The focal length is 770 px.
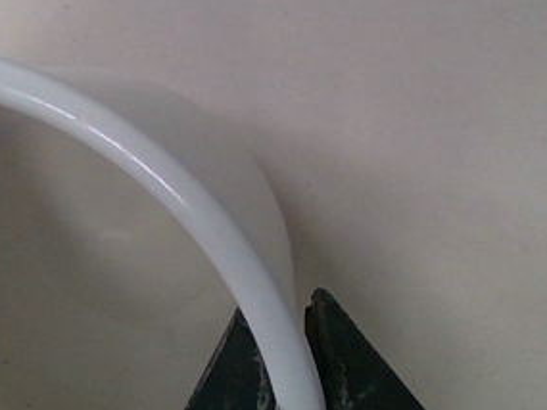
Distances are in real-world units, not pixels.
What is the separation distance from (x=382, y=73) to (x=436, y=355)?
0.065m

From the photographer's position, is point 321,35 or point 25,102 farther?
point 321,35

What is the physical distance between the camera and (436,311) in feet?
0.583

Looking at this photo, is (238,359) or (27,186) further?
(27,186)

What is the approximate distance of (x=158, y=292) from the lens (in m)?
0.171

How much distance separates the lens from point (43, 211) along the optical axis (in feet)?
0.549

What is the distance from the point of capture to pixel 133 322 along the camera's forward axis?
172 mm

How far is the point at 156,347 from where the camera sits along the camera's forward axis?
17.3 centimetres

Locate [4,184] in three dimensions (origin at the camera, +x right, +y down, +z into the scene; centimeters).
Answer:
(-5.9, -0.4, 16.6)

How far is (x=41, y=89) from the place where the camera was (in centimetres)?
7.3

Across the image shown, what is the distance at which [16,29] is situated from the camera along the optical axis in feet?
0.537

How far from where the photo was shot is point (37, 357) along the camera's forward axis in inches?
6.68

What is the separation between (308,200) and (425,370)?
4.7cm

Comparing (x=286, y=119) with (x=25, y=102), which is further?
(x=286, y=119)

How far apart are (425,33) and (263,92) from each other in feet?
0.126

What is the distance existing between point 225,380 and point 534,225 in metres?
0.116

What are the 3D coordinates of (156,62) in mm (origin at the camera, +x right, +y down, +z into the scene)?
(-26, -32, 167)

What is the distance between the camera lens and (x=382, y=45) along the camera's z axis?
0.558 feet

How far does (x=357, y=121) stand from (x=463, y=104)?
0.95 inches

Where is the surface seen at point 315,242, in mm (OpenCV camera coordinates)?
(9, 8, 174)
